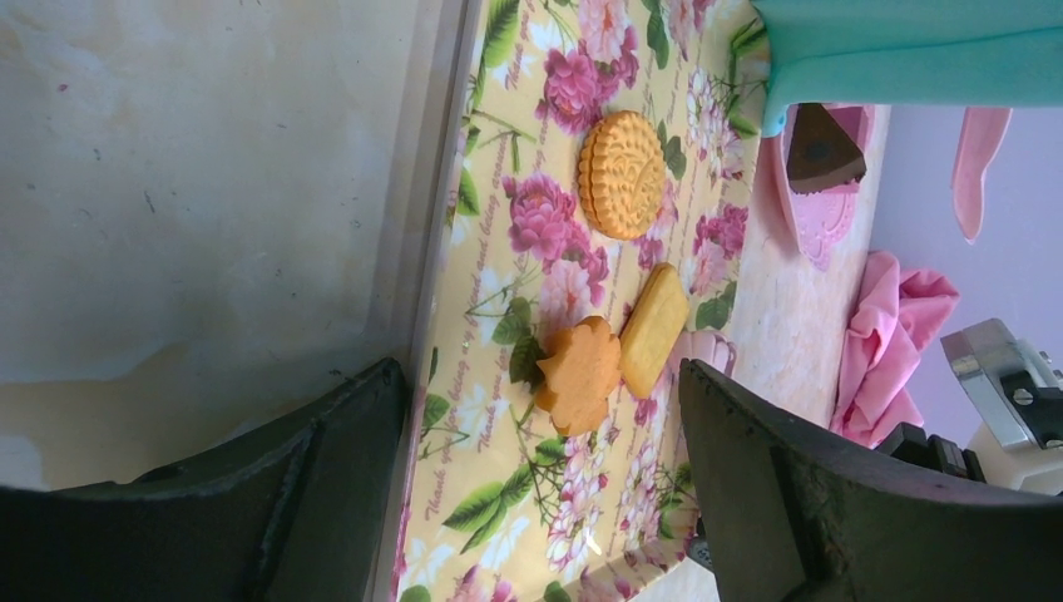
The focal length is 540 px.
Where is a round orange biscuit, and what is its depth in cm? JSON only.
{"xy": [622, 173], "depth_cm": 20.1}
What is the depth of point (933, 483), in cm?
6.7
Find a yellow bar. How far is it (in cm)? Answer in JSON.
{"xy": [654, 330], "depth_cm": 24.1}
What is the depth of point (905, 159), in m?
0.749
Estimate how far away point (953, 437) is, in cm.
67.6
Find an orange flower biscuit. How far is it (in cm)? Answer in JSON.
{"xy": [581, 374], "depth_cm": 19.2}
